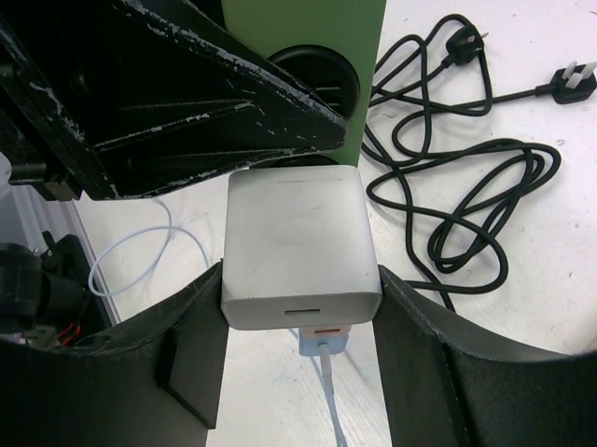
Operator: Give your best guess for how wide the plug @ [298, 242] is. [centimetres]
Robot: 5.1 cm
Operator: Could you check which is nearer to the camera, the strip @ [309, 28] or the plug @ [298, 242]?
Robot: The strip
Operator: How far away from the viewer does the round outlet @ [317, 78] sit? [centimetres]
Robot: 11.4 cm
